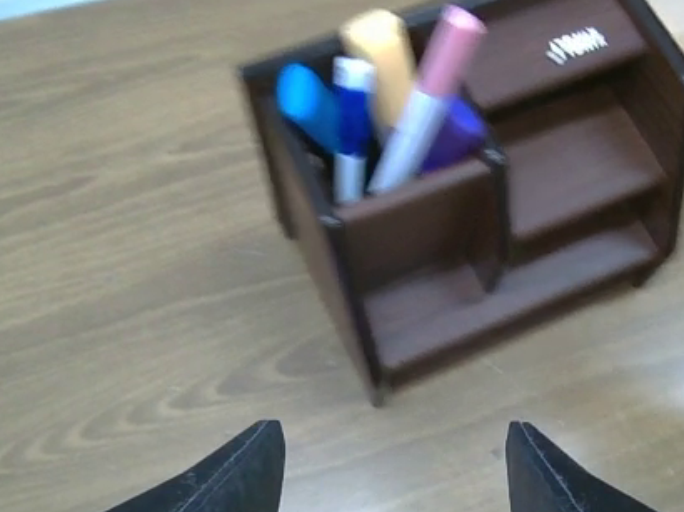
Input: Do you know how far the fingertips are from the pink-capped marker @ (459, 30)?
1: 9.7 cm
2: 6.1 cm
3: 15.6 cm
Output: 3
Input: Which is nearer the gripper, the blue marker @ (307, 104) or the organiser @ (437, 267)?
1: the blue marker
2: the organiser
Output: 1
